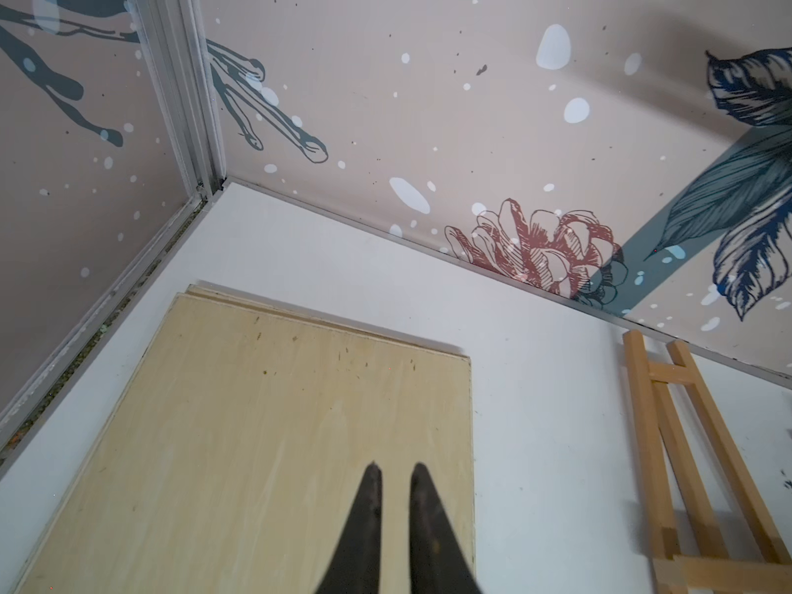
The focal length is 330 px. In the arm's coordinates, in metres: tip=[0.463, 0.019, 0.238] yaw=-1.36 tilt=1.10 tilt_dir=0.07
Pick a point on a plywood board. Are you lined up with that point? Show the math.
Plywood board: pixel (279, 437)
Where the gripper would land if it went straight down: (322, 518)
Error right in the image: about -0.042 m
Error up in the image: about 0.054 m
Image right, in the arm's axes = (cos(yaw), sin(yaw)) = (cos(-1.36), sin(-1.36)) = (0.209, -0.978)
Image up, in the arm's axes = (-sin(yaw), cos(yaw)) = (0.978, 0.209)
Move = error right * image right + error up * image up = -0.042 * (0.209, -0.978) + 0.054 * (0.978, 0.209) = (0.044, 0.052) m
Target = tip + move = (0.463, 0.019) + (0.044, 0.052) = (0.507, 0.071) m
Distance to move = sqrt(0.044^2 + 0.052^2) = 0.068 m
Lined up (within 0.02 m)? 0.068 >= 0.02, so no
